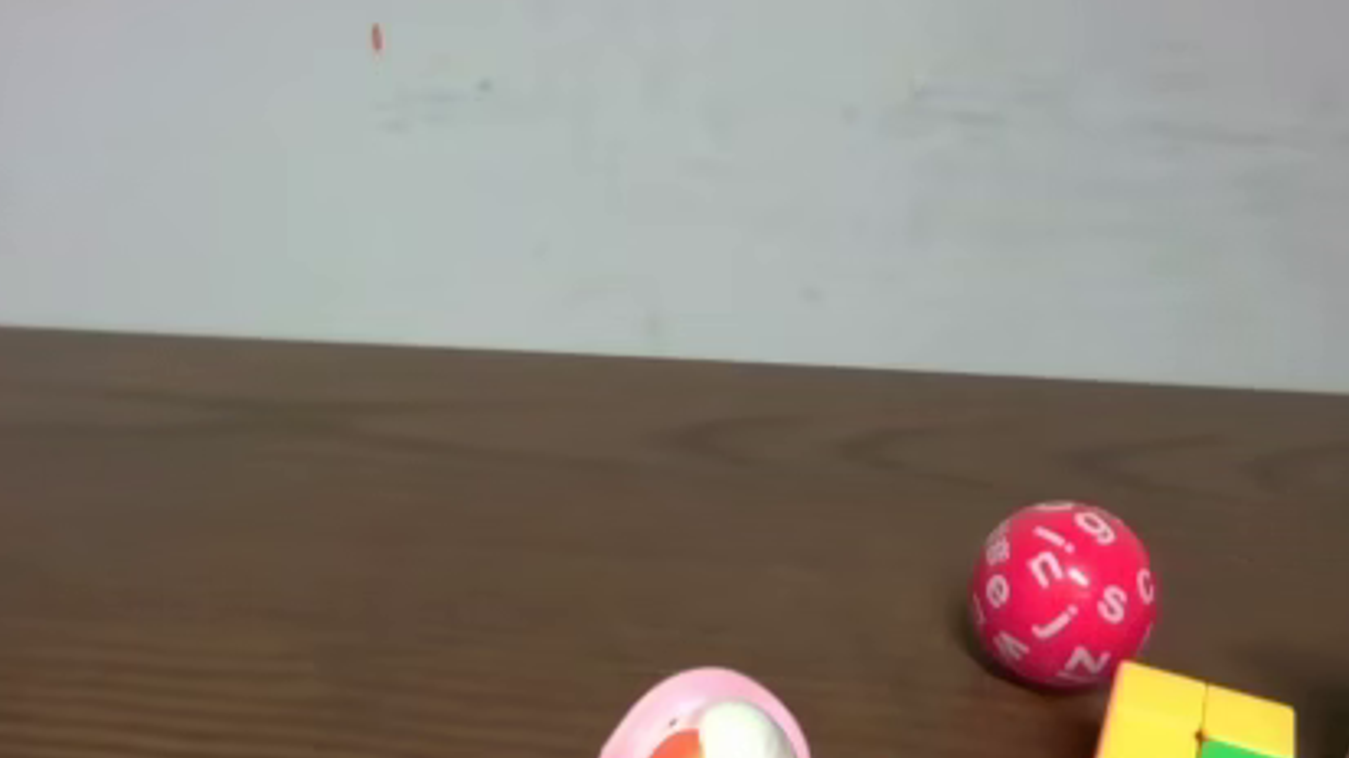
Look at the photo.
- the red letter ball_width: 0.059 metres.
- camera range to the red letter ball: 0.345 metres.
